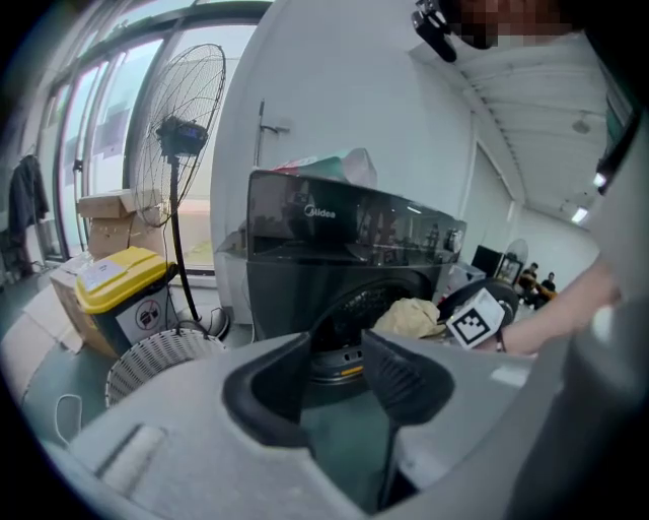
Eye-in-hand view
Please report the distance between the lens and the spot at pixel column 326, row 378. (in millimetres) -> About 440 mm.
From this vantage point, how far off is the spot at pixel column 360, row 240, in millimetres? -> About 251 mm.
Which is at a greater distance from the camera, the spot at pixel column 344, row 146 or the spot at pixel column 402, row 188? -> The spot at pixel column 402, row 188.
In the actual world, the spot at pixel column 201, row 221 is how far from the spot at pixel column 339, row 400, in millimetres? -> About 1520 mm.
